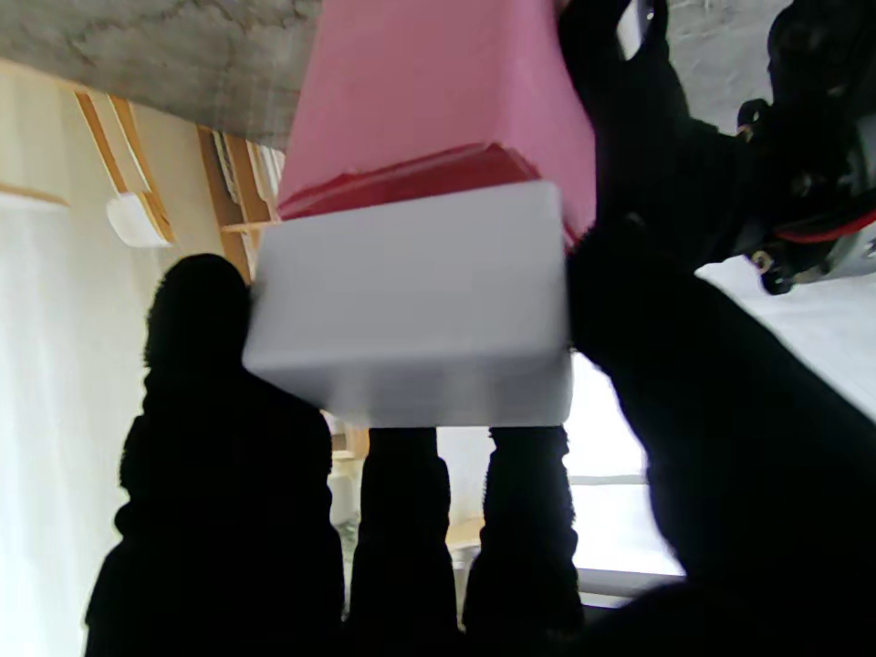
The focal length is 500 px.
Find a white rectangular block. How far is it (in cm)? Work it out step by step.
Location: (411, 290)
Edge pixels: (251, 319), (566, 302)
Size in the image = √((566 − 251)² + (319 − 302)²) = 315 px
Actual size ≈ 5.2 cm
Depth = focal length × actual size / size in the image = 500 × 5.2 / 315 = 8.3 cm
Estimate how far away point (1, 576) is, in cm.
28.5
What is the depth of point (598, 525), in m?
1.66
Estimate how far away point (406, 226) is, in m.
0.08
